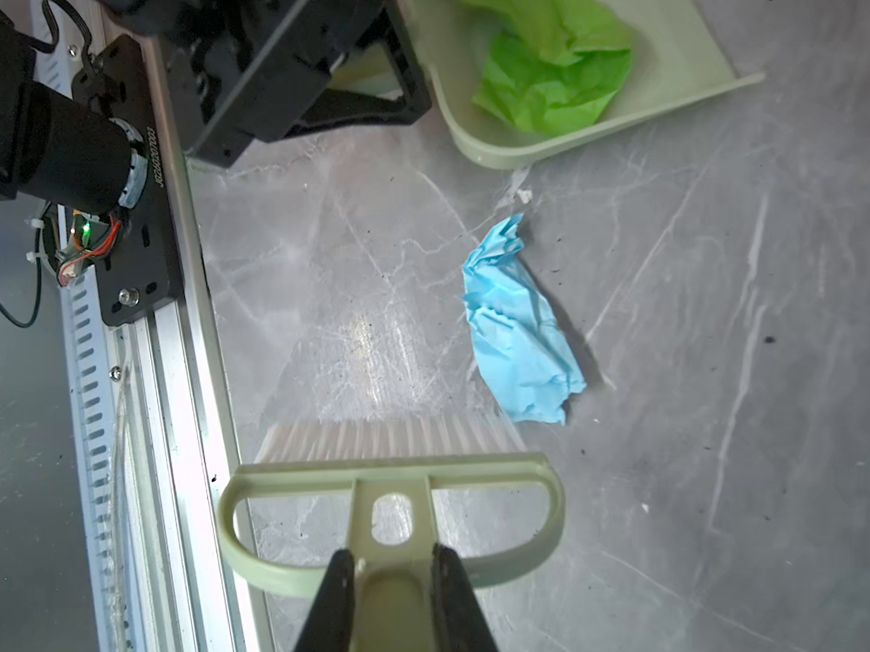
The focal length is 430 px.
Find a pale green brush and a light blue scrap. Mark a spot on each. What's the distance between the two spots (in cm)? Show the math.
Pale green brush: pixel (391, 479), depth ≈ 11.2 cm
Light blue scrap: pixel (517, 329), depth ≈ 17.6 cm
Offset across the image ≈ 6.3 cm
Depth offset = 17.6 − 11.2 = 6.4 cm
Straight-line distance = √(offset across the image² + depth offset²) = √(6.3² + 6.4²) = 9.0 cm
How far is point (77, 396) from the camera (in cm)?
31.7
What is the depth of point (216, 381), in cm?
26.8
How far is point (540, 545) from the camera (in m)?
0.101
